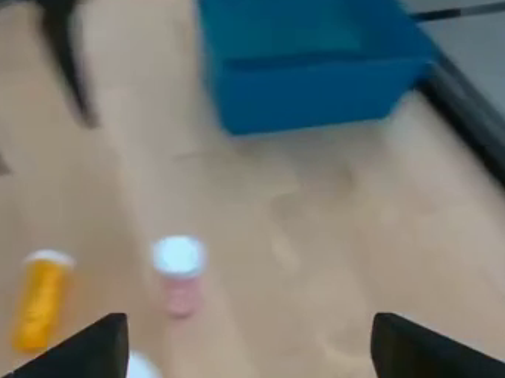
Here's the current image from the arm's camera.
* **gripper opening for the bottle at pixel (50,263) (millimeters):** 24
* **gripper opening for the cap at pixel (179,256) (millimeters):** 29
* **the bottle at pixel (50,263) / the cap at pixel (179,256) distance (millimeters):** 93
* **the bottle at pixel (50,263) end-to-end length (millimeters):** 64
